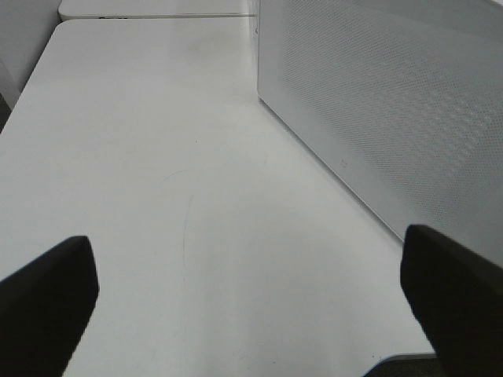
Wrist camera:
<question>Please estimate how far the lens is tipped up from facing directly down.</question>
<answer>38°.</answer>
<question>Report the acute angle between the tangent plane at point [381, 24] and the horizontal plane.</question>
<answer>90°.</answer>
